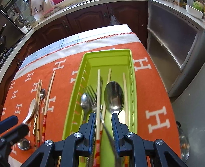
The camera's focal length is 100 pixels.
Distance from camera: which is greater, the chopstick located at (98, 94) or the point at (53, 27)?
the point at (53, 27)
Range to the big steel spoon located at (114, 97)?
It's roughly 18.7 centimeters from the lens.
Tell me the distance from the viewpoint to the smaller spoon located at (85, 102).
20.1 centimeters, roughly.
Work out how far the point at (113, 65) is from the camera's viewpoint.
Approximately 26.0 centimeters.
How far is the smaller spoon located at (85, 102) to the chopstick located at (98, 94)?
Straight line: 3.4 centimeters.
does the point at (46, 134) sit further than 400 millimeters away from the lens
nope
